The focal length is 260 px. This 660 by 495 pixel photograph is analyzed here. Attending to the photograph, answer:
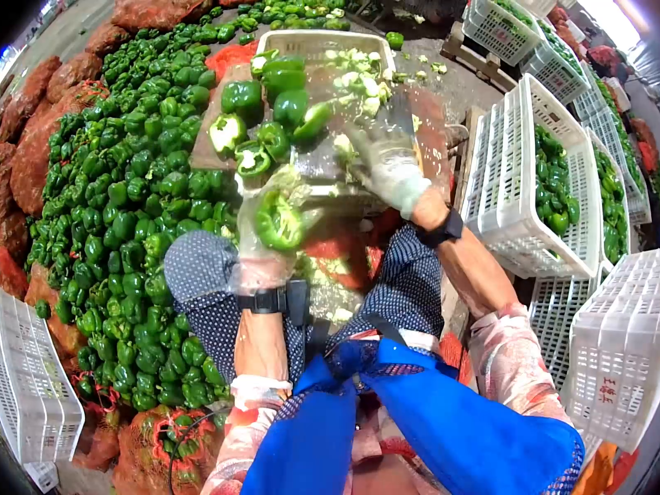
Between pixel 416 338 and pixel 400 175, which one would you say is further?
pixel 416 338

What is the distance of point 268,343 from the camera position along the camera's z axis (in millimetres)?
325

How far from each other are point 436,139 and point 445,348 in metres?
0.495

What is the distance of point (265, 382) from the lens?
303 mm

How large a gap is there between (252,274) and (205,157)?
26.7 cm

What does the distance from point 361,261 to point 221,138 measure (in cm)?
49.0

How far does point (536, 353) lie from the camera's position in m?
0.198

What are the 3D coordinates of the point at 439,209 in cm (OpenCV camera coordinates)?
(13.4, -4.7, 28.8)

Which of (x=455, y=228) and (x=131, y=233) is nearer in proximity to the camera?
(x=455, y=228)

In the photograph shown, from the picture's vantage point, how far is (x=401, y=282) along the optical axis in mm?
504

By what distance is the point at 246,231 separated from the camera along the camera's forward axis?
1.082ft

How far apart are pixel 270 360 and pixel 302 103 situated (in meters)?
0.414

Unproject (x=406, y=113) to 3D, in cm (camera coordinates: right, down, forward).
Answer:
(16.4, -29.2, 47.9)

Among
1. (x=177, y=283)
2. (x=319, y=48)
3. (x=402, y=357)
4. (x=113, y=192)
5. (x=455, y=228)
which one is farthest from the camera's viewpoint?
(x=319, y=48)

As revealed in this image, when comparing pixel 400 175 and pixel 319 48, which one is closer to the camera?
pixel 400 175

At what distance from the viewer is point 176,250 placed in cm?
30.4

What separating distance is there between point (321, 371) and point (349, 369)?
2.00 inches

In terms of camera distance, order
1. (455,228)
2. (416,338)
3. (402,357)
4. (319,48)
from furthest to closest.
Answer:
(319,48)
(416,338)
(402,357)
(455,228)

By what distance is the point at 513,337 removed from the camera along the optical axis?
214 millimetres

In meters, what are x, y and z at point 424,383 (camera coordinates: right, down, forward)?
(0.091, 0.131, 0.208)

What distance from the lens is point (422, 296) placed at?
0.484m

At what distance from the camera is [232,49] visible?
0.682m

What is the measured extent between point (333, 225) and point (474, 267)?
0.426 metres
